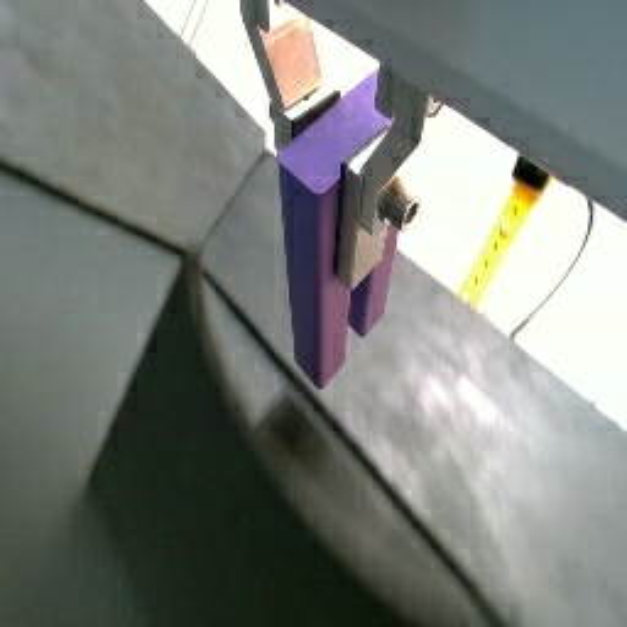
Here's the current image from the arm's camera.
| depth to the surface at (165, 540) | 4.7 in |
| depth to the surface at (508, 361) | 15.0 in |
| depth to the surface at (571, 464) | 12.6 in |
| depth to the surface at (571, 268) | 18.0 in |
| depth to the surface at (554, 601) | 10.5 in |
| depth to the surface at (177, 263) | 16.6 in |
